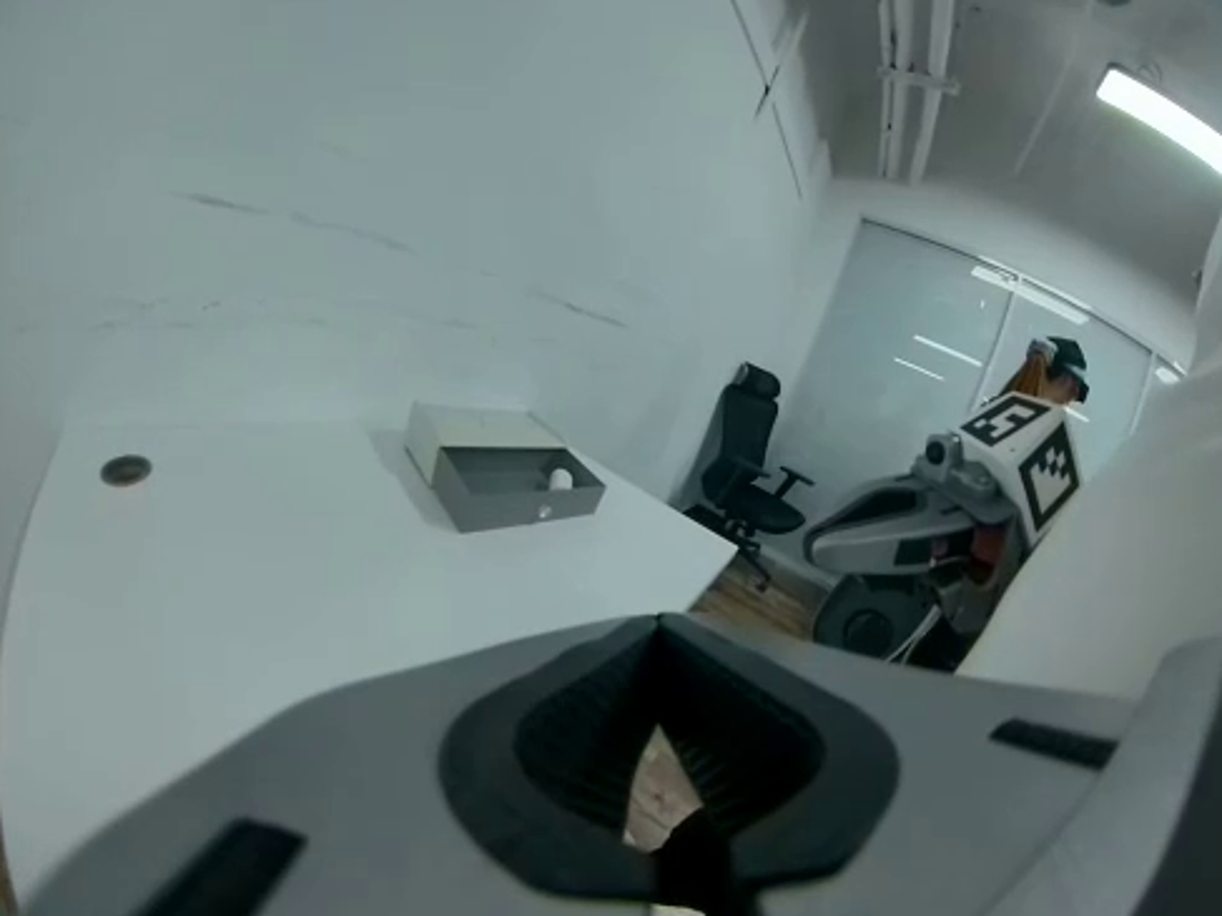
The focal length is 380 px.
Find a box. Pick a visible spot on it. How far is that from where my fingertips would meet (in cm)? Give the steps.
Where the fingertips would meet: at (680, 609), depth ≈ 11.0 cm
Box: at (485, 465), depth ≈ 55.8 cm
Forward = object depth - fingertip depth = 55.8 - 11.0 = 44.8 cm
Right of the fingertips ≈ -27.2 cm
Down from the fingertips ≈ -0.7 cm
Total distance = √(forward² + right² + down²) = √(44.8² + (-27.2)² + (-0.7)²) = 52.4 cm
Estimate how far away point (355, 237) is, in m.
0.42
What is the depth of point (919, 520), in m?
0.20
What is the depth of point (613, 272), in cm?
94.1
